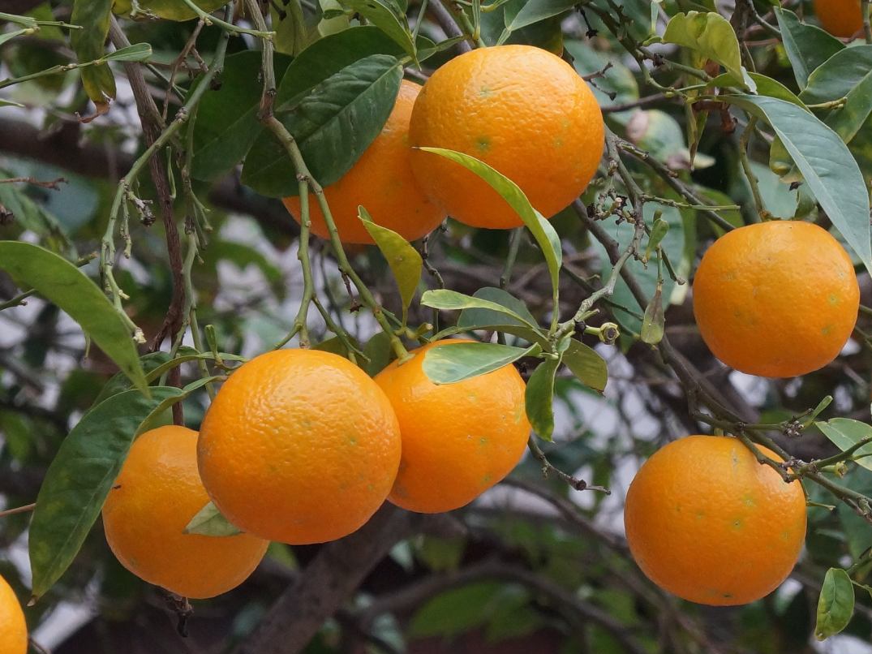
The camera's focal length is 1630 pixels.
The width of the orange fruit @ x=298, y=446 is seventy-four millimetres.
The green leaf @ x=85, y=478 is at a depth of six hundred thirty-six millimetres.
The orange fruit @ x=298, y=446 appears at a camera distance of five hundred ninety-two millimetres.
In the real scene, the green leaf @ x=85, y=478 and the orange fruit @ x=298, y=446 are separated by one hundred millimetres, point to point.
The maximum extent of the green leaf @ x=85, y=478 is roughly ninety millimetres.
